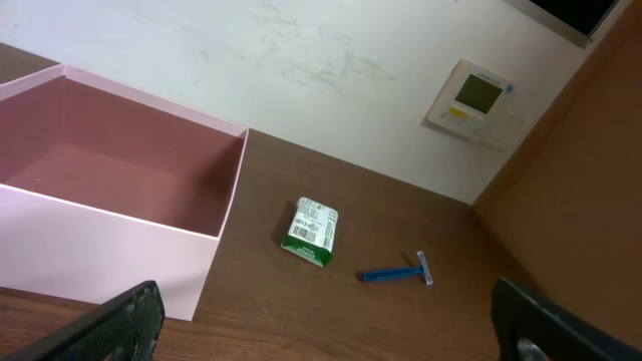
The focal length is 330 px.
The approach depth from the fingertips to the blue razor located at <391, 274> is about 24.7 cm.
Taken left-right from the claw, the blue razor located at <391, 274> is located 8.9 cm to the right.
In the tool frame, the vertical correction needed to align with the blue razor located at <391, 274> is 20.2 cm down.
